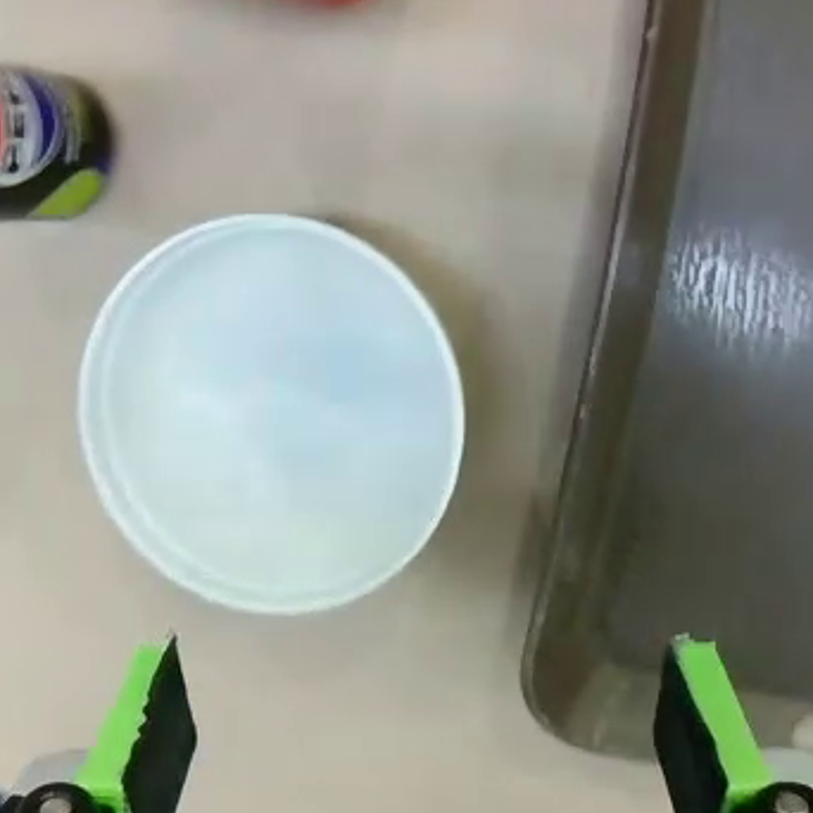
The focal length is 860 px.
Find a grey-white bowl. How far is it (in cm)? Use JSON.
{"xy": [272, 412], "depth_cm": 28.1}
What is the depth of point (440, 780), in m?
0.303
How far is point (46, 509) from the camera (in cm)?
30.6
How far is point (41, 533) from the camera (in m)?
0.309
